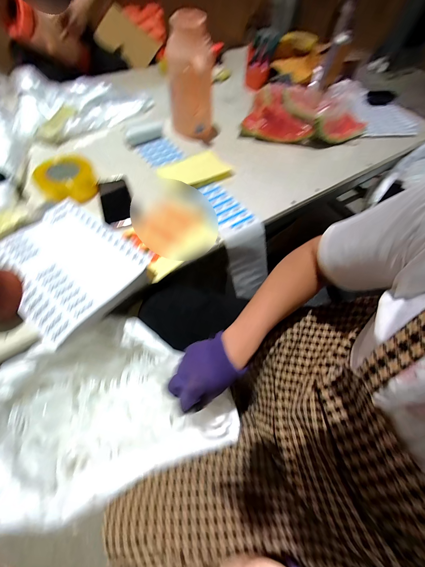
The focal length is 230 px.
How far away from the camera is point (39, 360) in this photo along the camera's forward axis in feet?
1.380

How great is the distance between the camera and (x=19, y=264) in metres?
0.423

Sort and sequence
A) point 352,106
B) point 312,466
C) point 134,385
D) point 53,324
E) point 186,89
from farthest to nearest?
point 352,106
point 186,89
point 134,385
point 53,324
point 312,466

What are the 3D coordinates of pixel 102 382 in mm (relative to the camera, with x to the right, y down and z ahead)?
(-240, 216, 496)

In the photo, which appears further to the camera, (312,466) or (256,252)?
(256,252)

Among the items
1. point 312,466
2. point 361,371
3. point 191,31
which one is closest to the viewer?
point 361,371

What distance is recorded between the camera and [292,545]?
0.981 ft

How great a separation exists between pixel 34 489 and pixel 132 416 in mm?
155

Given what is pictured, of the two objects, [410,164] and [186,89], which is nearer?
[186,89]

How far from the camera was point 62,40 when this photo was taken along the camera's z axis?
86.6 centimetres

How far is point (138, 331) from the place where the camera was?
46.1 centimetres

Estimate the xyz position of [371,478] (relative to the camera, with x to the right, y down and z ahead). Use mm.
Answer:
(170, 208, 242)

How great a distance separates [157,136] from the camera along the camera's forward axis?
0.705 metres

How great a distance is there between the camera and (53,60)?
889 millimetres

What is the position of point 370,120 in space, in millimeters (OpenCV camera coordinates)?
(528, -547, 760)

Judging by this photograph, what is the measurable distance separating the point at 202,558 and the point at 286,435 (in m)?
0.185

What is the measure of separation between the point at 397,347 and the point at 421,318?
0.033 meters

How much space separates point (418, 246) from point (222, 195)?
1.527ft

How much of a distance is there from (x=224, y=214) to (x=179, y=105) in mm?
439

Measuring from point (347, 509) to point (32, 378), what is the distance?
528 mm

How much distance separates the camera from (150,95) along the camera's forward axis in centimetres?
81.0

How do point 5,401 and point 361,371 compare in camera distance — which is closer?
point 361,371

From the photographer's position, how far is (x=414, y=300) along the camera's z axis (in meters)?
0.220
